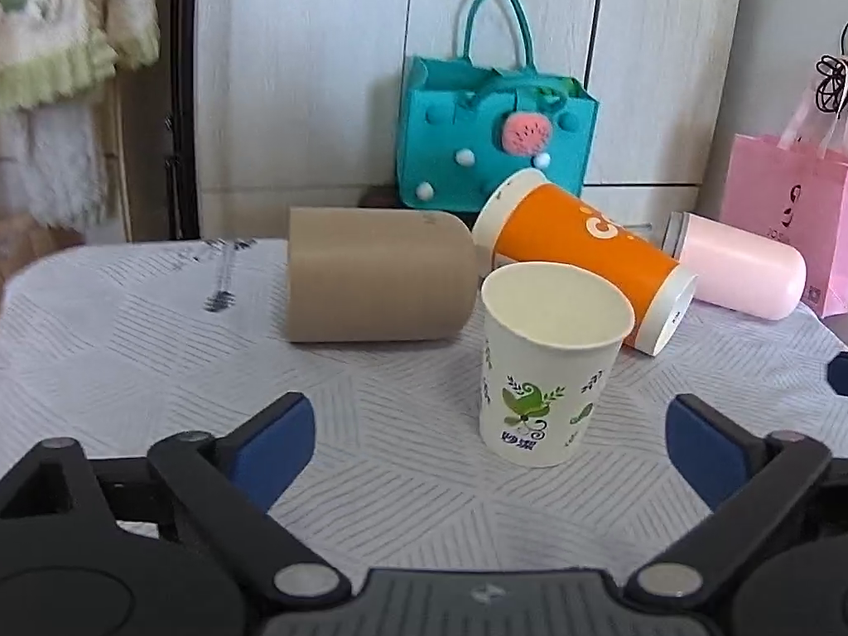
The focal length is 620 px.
the white paper cup at x=556, y=323 how wide
Answer in millimetres. No need to be exact.
Around 56 mm
What is the length of the white paper cup at x=556, y=323 at its widest or tallest, whichever is longer (millimetres)? No need to be exact.
Around 97 mm
Is it the white paper cup at x=556, y=323 or the orange cup at x=528, y=219 that's farther from the camera?
The orange cup
In this picture, how far from the camera is the pink bottle at x=754, y=274 (millimetres)? No need to be exact.
Around 429 mm
